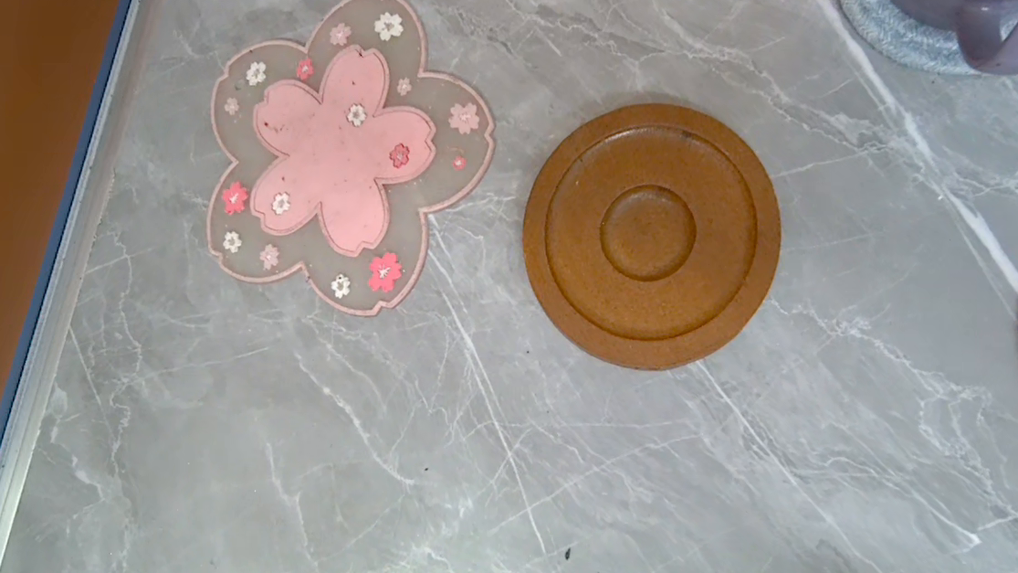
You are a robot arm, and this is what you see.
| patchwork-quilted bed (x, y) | No patchwork-quilted bed visible |
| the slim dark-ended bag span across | Not in the image |
| pixel of the grey-blue knitted coaster | (876, 9) |
